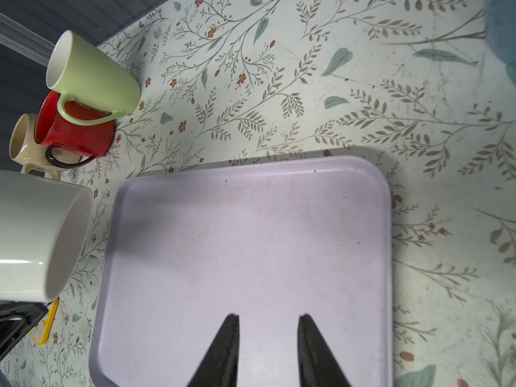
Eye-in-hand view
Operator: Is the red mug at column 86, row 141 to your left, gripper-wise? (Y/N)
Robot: Y
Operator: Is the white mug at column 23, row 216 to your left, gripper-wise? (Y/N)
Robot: Y
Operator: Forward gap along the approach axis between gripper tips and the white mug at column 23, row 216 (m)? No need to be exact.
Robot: 0.06
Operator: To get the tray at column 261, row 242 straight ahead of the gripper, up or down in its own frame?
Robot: down
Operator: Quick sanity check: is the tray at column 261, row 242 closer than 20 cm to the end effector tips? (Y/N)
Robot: Y
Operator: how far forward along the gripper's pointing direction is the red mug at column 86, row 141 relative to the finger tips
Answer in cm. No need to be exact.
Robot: 33
